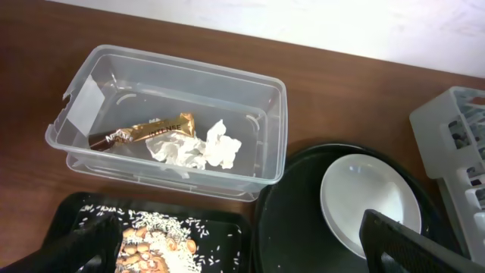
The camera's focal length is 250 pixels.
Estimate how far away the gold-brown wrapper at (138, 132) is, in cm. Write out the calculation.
Physical span ≈ 16.4 cm
Edge pixels: (89, 140), (194, 124)
Span in pixels = sqrt((194 - 89)^2 + (140 - 124)^2) = 106 px
Depth = focal length * physical span / span in pixels = 250 * 16.4 / 106 = 38.7 cm
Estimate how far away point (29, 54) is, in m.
0.486
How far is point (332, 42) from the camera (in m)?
0.619
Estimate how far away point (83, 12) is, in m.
0.560
